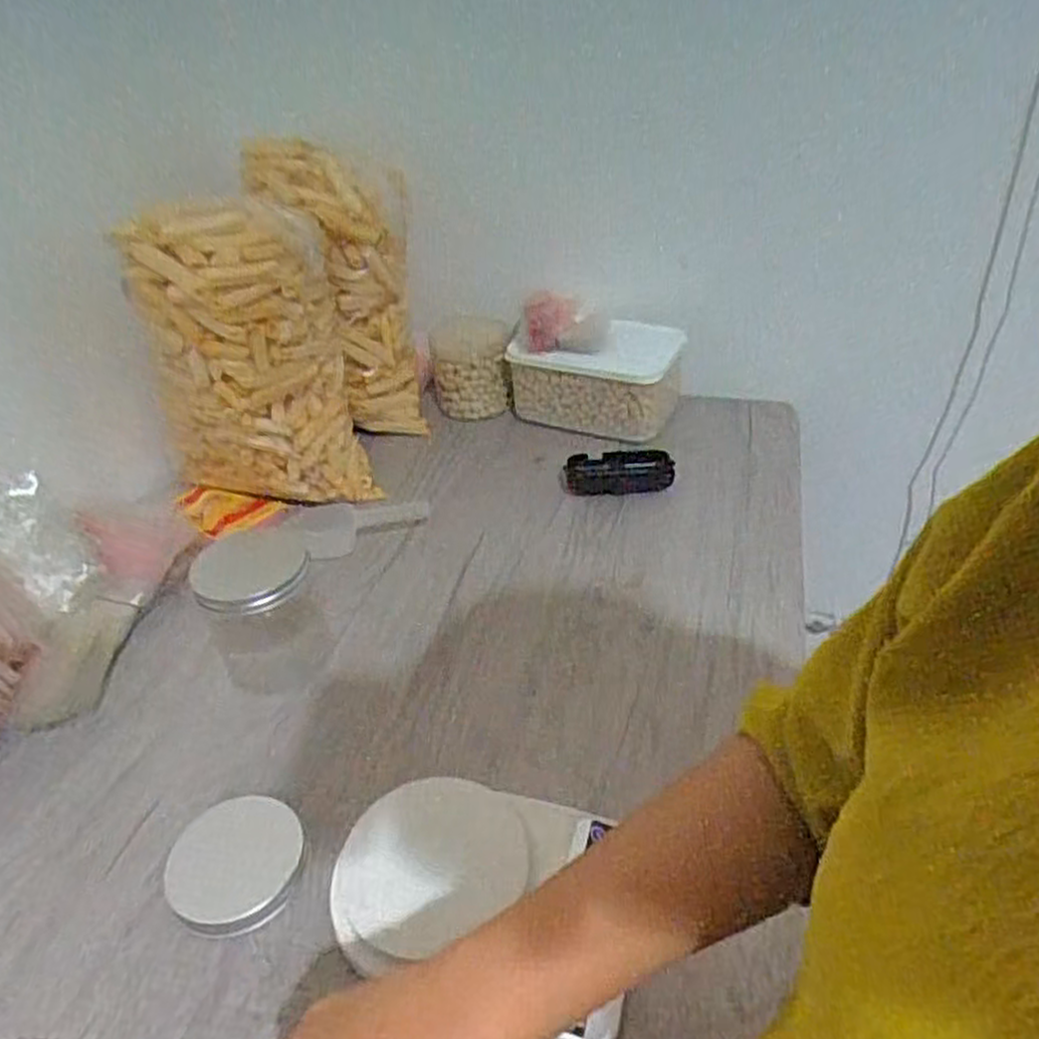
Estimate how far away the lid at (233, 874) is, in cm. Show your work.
Opposite edges: (165, 865), (300, 865)
Real span ≈ 8.7 cm
Span in the image = 300 − 165 = 135 px
Focal length ≈ 780 px
Distance = focal length × real span / span in the image = 780 × 8.7 / 135 = 50.3 cm
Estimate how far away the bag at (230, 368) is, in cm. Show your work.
Opposite edges: (205, 201), (280, 500)
Real span ≈ 29.8 cm
Span in the image = √((280 − 205)² + (500 − 201)²) = 308 px
Distance = focal length × real span / span in the image = 780 × 29.8 / 308 = 75.5 cm
